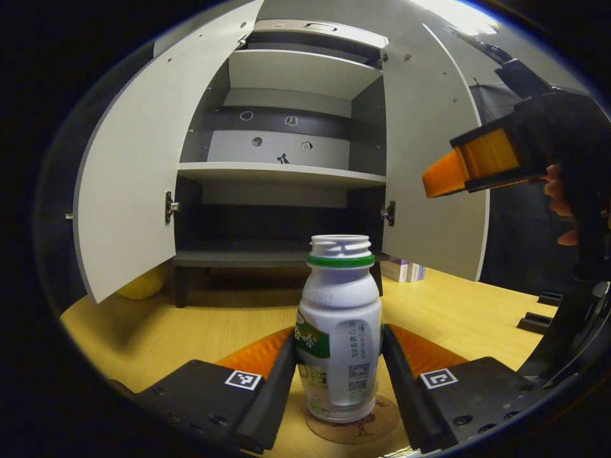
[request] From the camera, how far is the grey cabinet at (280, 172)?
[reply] It's roughly 15.6 in from the lens.
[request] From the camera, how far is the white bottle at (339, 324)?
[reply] It's roughly 3.7 in from the lens.
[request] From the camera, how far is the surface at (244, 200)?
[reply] It's roughly 24.3 in from the lens.
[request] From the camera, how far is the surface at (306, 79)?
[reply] It's roughly 21.4 in from the lens.
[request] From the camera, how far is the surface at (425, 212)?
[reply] It's roughly 12.4 in from the lens.
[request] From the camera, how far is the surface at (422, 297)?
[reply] It's roughly 17.4 in from the lens.
